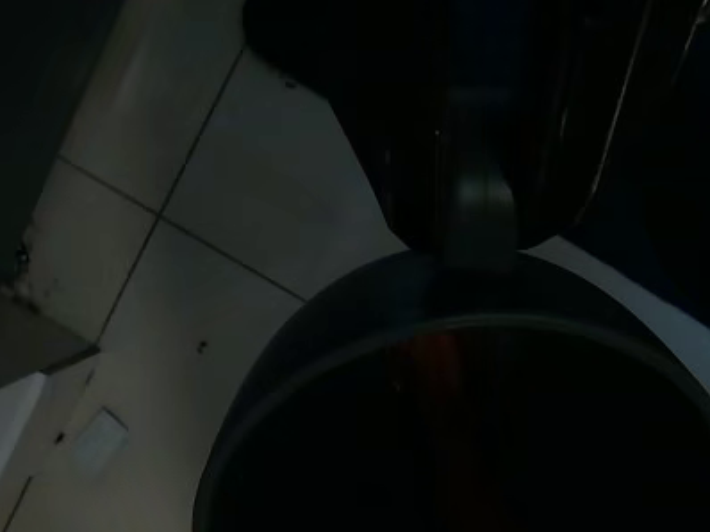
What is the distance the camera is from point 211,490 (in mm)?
88

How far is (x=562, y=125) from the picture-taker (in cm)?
7.3

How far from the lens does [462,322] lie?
0.073 m

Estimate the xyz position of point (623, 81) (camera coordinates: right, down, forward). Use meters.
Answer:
(0.026, -0.018, 0.069)

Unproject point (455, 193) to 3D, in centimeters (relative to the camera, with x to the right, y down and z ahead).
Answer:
(1.1, -0.8, 7.7)

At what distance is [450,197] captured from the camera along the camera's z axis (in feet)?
0.254

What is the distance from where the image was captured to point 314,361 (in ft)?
0.252

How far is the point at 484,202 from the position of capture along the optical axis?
0.077 meters

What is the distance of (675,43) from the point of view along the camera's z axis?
67 mm

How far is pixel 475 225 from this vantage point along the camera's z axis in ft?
0.255

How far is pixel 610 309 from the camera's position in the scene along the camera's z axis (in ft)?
0.276
